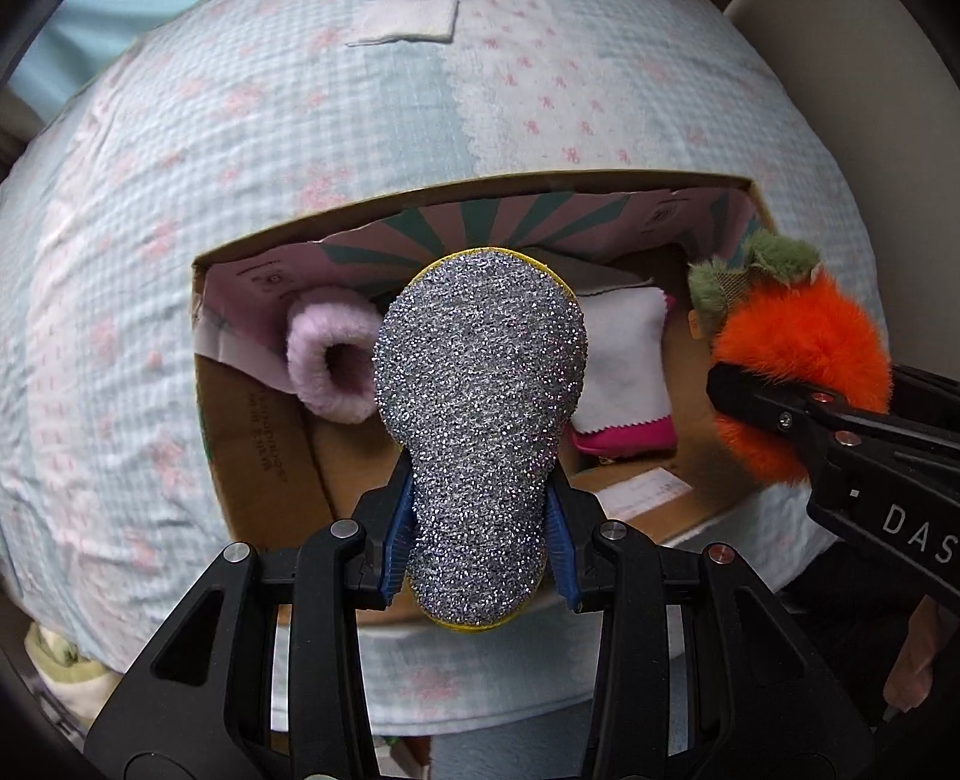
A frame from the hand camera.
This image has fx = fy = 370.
How wide does the glittery silver sponge at (481, 348) measure in m? A rough figure will do. Digits only.
0.05
Which sits further from the lens, the cardboard box at (291, 472) or the glittery silver sponge at (481, 348)?
cardboard box
